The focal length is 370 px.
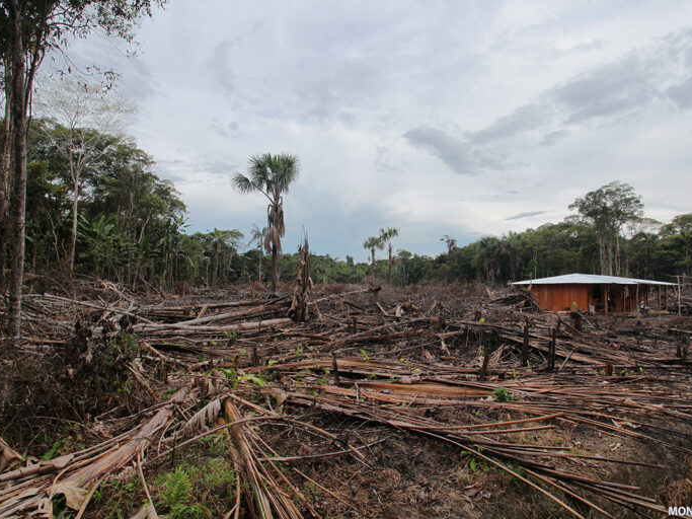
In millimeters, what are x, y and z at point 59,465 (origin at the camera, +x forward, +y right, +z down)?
(2172, -1692, 1218)

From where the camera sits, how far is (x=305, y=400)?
361 cm

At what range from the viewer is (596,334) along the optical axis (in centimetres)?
870

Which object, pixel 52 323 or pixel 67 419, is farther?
pixel 52 323

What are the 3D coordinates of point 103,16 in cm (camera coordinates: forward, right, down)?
(520, -342, -342)

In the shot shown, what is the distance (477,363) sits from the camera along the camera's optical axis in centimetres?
584

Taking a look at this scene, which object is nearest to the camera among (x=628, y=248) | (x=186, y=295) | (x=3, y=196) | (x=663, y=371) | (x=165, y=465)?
(x=165, y=465)

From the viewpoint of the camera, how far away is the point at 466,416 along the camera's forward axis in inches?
137

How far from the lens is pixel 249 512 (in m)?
2.15

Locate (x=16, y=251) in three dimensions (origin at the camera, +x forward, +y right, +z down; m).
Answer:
(3.86, -3.46, -0.08)

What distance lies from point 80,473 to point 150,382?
194 cm

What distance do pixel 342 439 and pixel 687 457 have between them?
304 centimetres

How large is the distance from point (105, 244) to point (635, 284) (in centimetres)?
2491

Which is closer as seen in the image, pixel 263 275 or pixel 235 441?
pixel 235 441

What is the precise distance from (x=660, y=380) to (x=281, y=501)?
524cm

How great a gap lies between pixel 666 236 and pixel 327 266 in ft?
124

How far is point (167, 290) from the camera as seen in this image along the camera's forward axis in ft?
60.2

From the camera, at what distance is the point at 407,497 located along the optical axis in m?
2.49

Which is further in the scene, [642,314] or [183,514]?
[642,314]

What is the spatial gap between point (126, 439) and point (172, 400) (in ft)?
2.19

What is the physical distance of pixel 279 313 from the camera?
9118 mm

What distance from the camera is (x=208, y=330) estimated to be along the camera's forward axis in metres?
6.99

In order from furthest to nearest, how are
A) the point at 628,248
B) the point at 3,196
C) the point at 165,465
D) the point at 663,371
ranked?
the point at 628,248 → the point at 663,371 → the point at 3,196 → the point at 165,465
